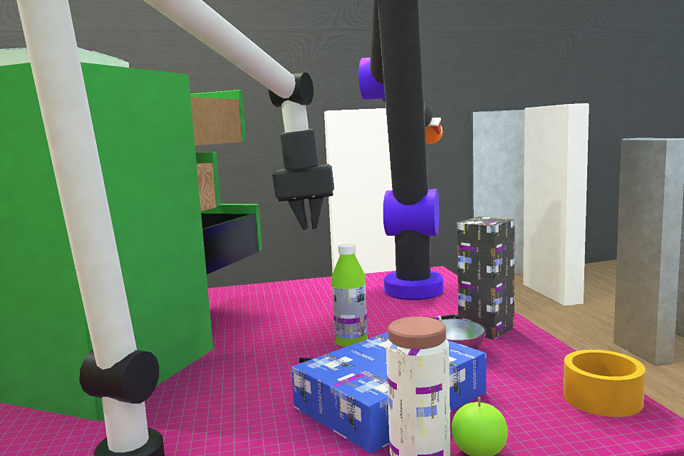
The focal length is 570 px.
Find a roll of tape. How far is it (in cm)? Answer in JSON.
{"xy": [604, 388], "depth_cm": 68.8}
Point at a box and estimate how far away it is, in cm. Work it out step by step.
Position in the image: (486, 273)
Opposite edges: (486, 217), (486, 337)
Size in the image = 337 - 217 = 120 px
Real size ~ 20.3 cm
Depth = focal length * real size / size in the image = 570 * 20.3 / 120 = 96.4 cm
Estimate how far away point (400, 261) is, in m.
1.213
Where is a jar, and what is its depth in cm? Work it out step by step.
Position in the image: (418, 387)
Opposite edges: (387, 386), (448, 385)
Size in the image = sqrt((448 - 387)**2 + (386 - 385)**2) = 61 px
Real size ~ 6.4 cm
Depth = focal length * real size / size in the image = 570 * 6.4 / 61 = 59.8 cm
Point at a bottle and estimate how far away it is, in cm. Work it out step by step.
Position in the image: (349, 298)
Opposite edges: (333, 295), (365, 294)
Size in the image = sqrt((365 - 333)**2 + (295 - 294)**2) = 32 px
Real size ~ 5.4 cm
Depth = focal length * real size / size in the image = 570 * 5.4 / 32 = 96.2 cm
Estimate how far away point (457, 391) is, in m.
0.725
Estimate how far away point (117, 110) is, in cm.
75.4
